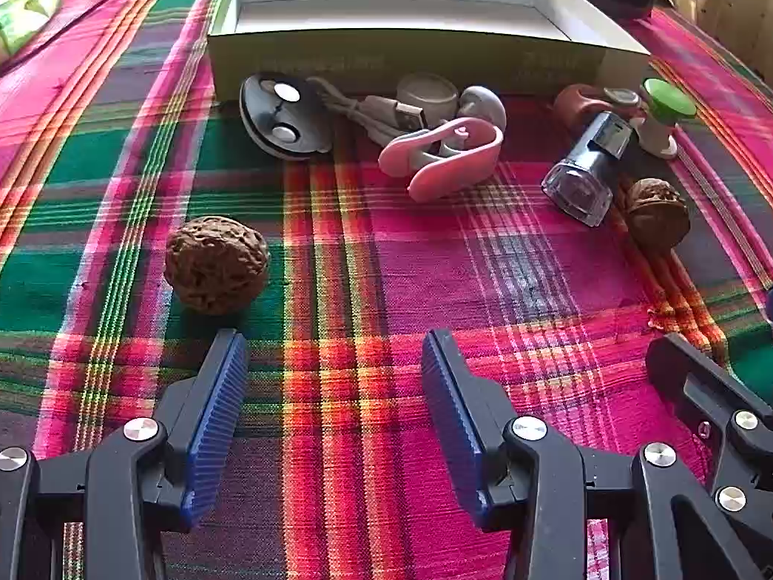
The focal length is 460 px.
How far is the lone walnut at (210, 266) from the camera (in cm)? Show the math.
Physical size ≈ 3.0 cm
Endpoints: (164, 264), (269, 269)
Apparent size = sqrt((269 - 164)^2 + (269 - 264)^2) = 105 px
Distance = focal length * physical size / apparent size = 460 * 3.0 / 105 = 13.1 cm
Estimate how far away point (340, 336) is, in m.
0.13
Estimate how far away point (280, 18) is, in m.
0.28
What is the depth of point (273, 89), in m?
0.18
